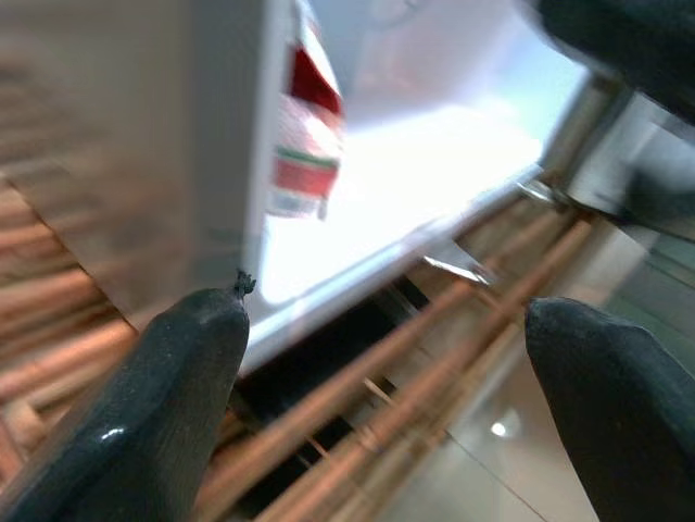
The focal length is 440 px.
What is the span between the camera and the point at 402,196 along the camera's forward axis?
31.2cm

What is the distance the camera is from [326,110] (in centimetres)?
21.4

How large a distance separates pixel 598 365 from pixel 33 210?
11.16 inches

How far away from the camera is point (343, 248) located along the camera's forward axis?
253 millimetres

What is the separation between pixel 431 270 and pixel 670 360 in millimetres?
274

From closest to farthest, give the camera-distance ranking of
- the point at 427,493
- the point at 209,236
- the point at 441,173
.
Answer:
the point at 209,236 < the point at 441,173 < the point at 427,493

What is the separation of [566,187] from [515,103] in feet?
0.321

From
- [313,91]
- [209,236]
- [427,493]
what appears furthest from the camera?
[427,493]

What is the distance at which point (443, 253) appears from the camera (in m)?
0.353

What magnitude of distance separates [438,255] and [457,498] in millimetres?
688

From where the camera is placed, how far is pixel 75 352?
20.7 centimetres

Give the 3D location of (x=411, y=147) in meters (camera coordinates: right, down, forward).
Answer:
(0.052, -0.098, 0.376)

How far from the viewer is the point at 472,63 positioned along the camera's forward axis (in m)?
0.439

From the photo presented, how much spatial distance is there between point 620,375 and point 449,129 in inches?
15.09

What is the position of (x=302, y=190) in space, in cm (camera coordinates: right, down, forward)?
(-2.6, -3.9, 24.2)

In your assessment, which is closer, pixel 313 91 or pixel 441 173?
pixel 313 91

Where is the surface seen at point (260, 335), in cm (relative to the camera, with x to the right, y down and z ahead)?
(-4.2, 3.4, 20.9)

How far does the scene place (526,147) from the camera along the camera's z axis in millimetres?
437

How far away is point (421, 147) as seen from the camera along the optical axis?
1.250 feet

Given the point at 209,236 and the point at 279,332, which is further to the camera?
the point at 279,332

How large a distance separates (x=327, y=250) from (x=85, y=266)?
0.130 metres

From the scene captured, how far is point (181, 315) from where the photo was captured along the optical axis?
0.255 ft

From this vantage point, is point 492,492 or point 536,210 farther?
point 492,492
